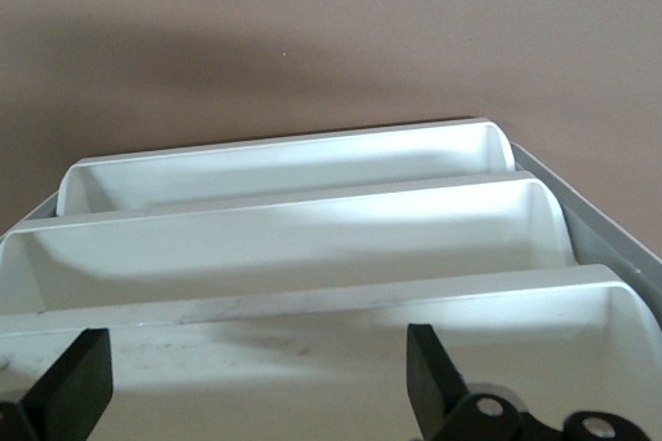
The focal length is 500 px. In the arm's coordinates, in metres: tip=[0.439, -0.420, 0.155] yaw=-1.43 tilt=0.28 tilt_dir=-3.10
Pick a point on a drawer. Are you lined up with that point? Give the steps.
Drawer: pixel (261, 343)
Where the gripper would land: (262, 321)
Gap right in the picture ≈ 0.000 m
Gap up in the picture ≈ -0.009 m
Picture right, in the arm's axes = (cos(yaw), sin(yaw)) = (cos(-1.43), sin(-1.43)) = (0.140, -0.990)
Picture up, in the arm's axes = (-sin(yaw), cos(yaw)) = (0.990, 0.140)
Move = gap right · picture right + gap up · picture up = 0.000 · (0.140, -0.990) + (-0.009) · (0.990, 0.140) = (-0.009, -0.001) m
Target = tip + move = (0.439, -0.420) + (-0.009, -0.001) = (0.430, -0.421) m
Length of the move = √((-0.009)² + (-0.001)²) = 0.009 m
Lined up (within 0.02 m)? 0.009 < 0.02, so yes
